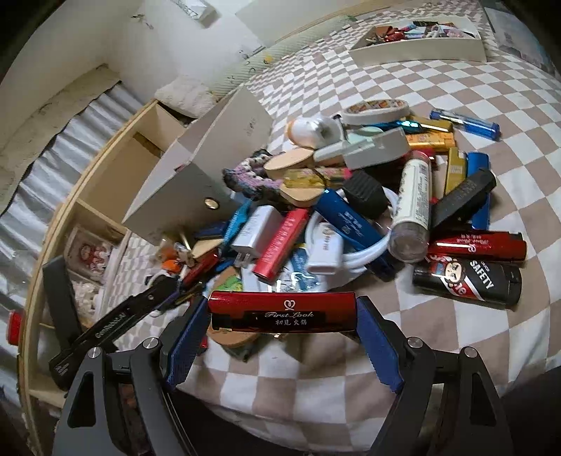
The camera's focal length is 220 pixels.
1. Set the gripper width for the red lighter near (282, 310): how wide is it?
2.1 centimeters, roughly.
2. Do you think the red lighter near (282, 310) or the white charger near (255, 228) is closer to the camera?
The closer one is the red lighter.
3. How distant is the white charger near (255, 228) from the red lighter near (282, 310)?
approx 10.5 centimeters
